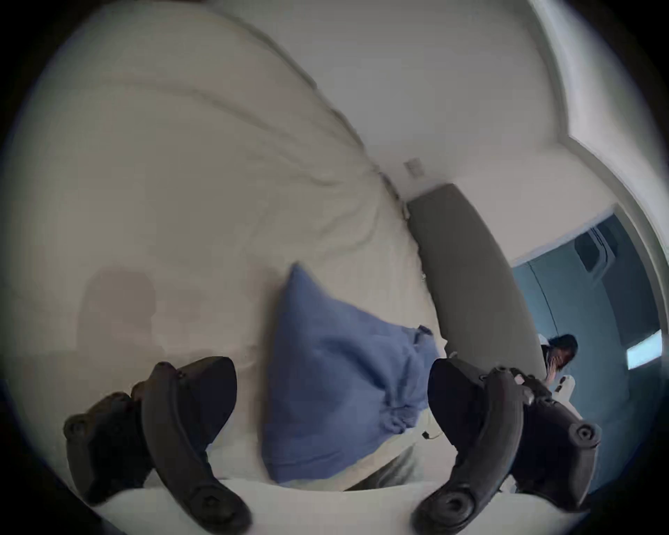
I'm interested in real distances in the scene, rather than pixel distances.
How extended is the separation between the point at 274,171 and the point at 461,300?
1055 mm

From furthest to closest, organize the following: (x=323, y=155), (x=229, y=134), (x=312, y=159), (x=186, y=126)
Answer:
(x=323, y=155) → (x=312, y=159) → (x=229, y=134) → (x=186, y=126)

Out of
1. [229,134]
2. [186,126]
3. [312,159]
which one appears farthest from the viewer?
[312,159]

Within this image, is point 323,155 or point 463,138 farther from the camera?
point 463,138

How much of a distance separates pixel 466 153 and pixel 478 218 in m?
0.550

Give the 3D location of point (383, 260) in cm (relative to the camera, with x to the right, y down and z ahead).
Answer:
(10.5, -1.8, 42.3)

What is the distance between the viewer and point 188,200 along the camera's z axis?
0.108 meters

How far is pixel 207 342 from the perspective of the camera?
93 mm

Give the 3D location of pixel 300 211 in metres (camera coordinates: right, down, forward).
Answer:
(-0.040, -0.066, 0.222)

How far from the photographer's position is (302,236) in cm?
20.7

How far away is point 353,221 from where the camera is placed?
14.00 inches

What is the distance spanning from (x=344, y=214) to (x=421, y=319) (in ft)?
1.380

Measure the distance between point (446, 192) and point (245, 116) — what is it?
1.575m

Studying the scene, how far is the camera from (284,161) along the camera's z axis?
9.14 inches

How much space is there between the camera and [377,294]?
12.80 inches

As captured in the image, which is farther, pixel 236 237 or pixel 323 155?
pixel 323 155

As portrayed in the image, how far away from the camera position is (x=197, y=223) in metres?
0.110

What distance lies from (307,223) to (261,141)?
0.124 m

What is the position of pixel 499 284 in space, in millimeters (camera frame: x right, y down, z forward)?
(854, 82, 800)

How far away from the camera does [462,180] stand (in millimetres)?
1311

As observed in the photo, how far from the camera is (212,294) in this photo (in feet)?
0.347

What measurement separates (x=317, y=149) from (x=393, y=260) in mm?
320

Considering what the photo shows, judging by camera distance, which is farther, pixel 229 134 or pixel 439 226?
pixel 439 226
